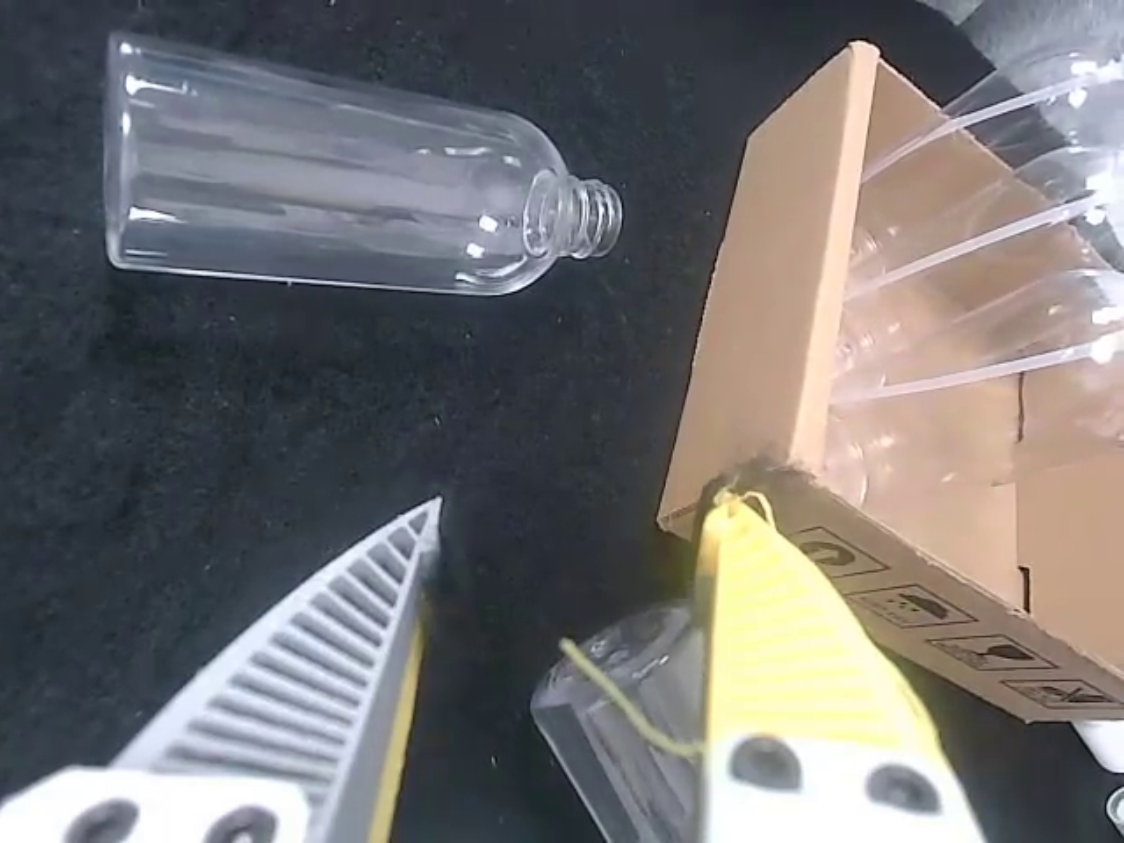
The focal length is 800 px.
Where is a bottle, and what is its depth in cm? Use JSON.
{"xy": [252, 171], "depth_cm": 14.8}
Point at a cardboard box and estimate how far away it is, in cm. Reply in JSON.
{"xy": [989, 562], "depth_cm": 26.9}
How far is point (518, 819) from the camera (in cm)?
16.6
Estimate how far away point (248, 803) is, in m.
0.073
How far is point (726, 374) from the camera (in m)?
0.209
